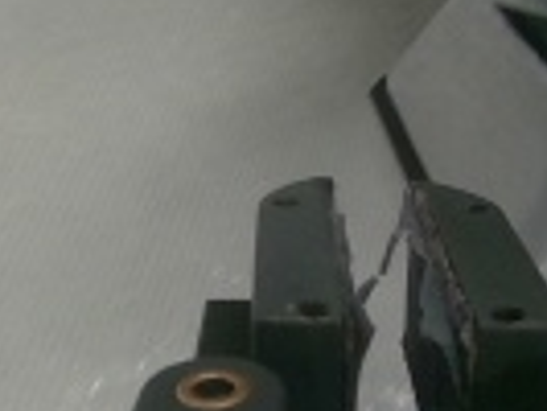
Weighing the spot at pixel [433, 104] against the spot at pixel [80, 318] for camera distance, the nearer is the spot at pixel [80, 318].
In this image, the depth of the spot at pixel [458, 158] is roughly 5.5 in.
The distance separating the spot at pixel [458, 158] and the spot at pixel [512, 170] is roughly 0.5 in.
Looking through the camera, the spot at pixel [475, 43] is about 5.5 in away.
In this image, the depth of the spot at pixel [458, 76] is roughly 5.5 in.
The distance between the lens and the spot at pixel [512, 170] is 5.0 in.
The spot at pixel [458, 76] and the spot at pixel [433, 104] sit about 0.3 in from each other.
